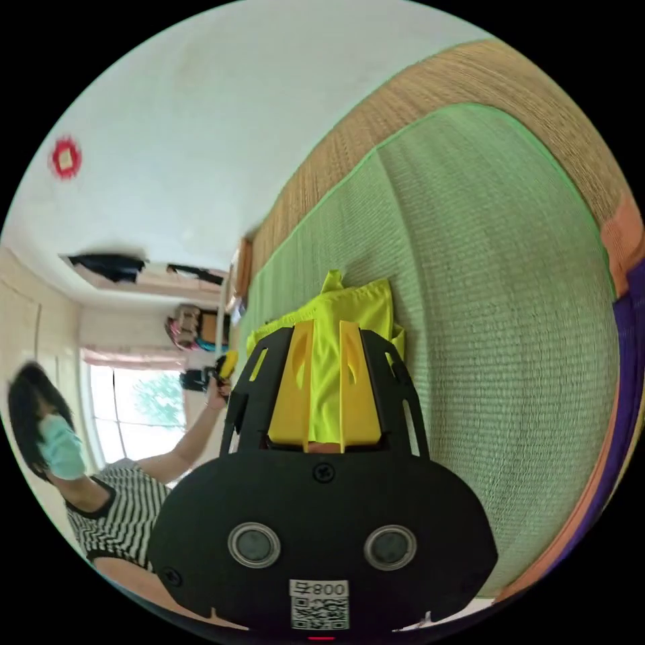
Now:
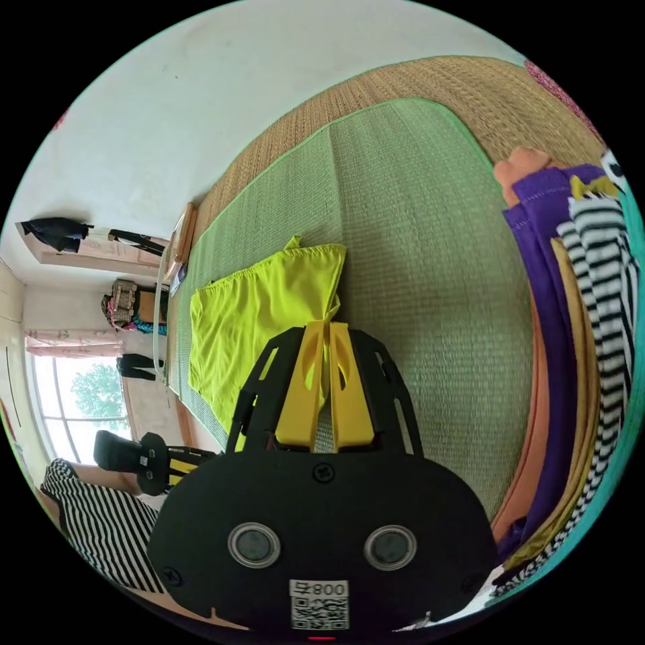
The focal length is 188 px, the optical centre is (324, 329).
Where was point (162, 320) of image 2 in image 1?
[225, 341]
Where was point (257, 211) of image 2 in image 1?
[314, 255]
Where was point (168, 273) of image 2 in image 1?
[229, 306]
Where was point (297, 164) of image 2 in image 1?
[351, 198]
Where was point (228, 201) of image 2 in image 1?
[281, 239]
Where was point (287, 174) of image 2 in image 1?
[341, 211]
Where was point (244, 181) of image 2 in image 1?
[295, 219]
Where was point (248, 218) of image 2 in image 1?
[305, 262]
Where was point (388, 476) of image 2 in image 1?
on the gripper
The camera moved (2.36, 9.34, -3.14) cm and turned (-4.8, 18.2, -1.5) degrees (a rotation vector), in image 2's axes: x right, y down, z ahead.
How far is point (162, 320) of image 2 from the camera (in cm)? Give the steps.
Match in image 1: (225, 341)
Lens distortion: too large to triangulate
Estimated depth ≈ 220.1 cm
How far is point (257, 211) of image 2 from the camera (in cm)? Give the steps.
Match in image 1: (314, 255)
Lens distortion: too large to triangulate
Estimated depth ≈ 42.6 cm
